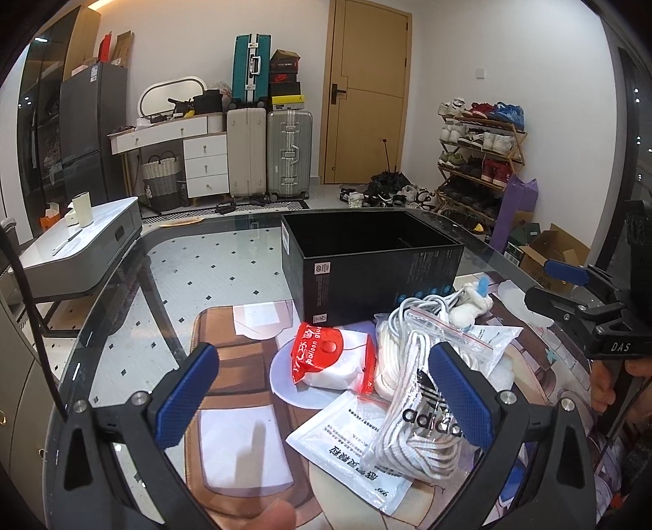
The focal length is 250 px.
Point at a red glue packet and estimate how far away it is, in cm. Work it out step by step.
Location: (329, 357)
Opposite edges: (291, 351), (375, 364)
Apparent size = √((375 − 291)² + (364 − 351)²) = 85 px
True size ≈ 6.3 cm
Depth = focal length × true size ÷ apparent size = 250 × 6.3 ÷ 85 = 18.5 cm
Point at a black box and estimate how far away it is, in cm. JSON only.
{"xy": [351, 266], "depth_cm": 20.1}
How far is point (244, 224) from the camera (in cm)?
46.8
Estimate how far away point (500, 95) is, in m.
1.120
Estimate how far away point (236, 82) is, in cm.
134.7
